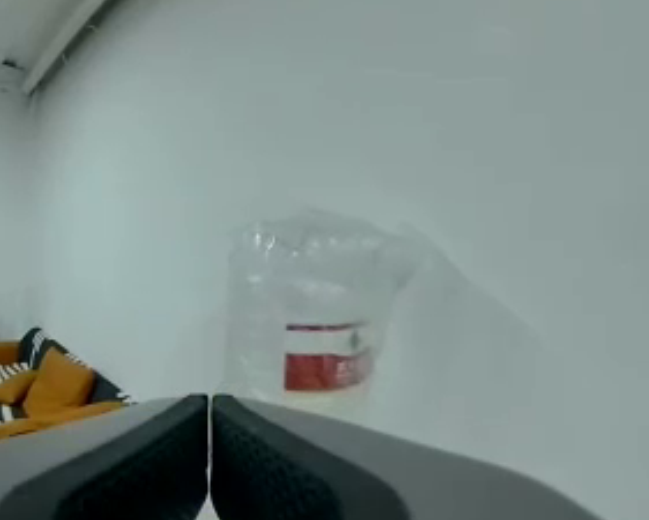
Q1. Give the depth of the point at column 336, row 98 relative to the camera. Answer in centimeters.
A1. It's 76.4 centimeters away.

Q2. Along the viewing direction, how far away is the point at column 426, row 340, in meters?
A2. 0.661 meters.

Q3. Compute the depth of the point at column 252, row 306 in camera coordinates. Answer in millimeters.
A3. The depth is 514 millimeters.

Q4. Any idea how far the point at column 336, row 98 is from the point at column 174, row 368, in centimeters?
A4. Around 94.3 centimeters, point to point.

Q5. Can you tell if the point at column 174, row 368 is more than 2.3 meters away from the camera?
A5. Nope.

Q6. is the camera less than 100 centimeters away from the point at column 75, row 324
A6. Nope.

